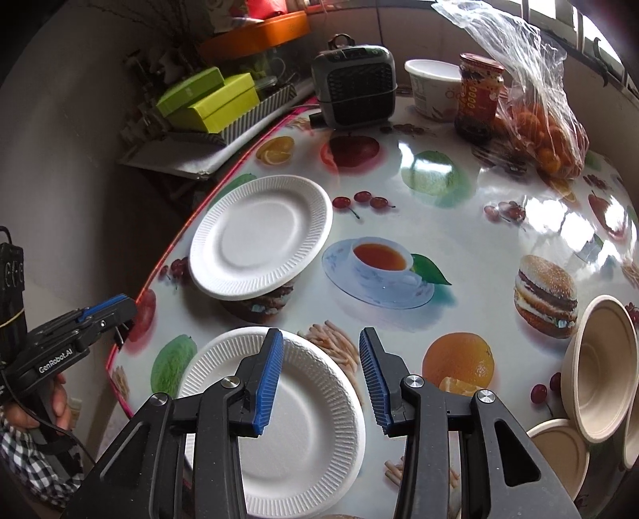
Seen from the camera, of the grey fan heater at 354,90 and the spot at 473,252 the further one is the grey fan heater at 354,90.
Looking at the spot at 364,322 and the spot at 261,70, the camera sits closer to the spot at 364,322.
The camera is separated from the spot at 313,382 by 18.0 cm.
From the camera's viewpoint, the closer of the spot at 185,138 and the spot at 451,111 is the spot at 451,111.
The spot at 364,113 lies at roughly 30.5 cm from the camera.
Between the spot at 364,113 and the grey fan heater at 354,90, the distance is 4.4 cm.
